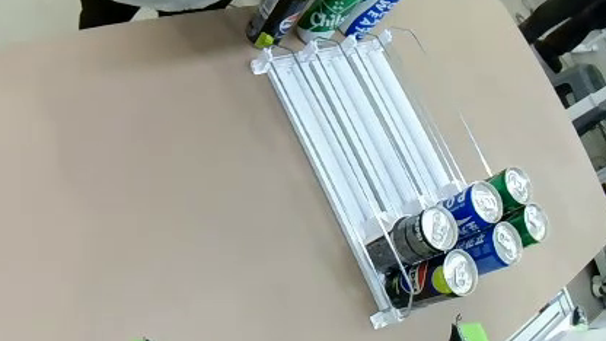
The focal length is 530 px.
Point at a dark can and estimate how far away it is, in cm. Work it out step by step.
Location: (421, 235)
Opposite edges: (404, 217), (420, 261)
Size in the image = sqrt((420 - 404)**2 + (261 - 217)**2) = 47 px
Physical size ~ 5.3 cm
Depth = focal length * physical size / size in the image = 530 * 5.3 / 47 = 59.8 cm
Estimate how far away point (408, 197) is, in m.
0.714
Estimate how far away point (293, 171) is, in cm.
65.2
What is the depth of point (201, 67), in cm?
65.0
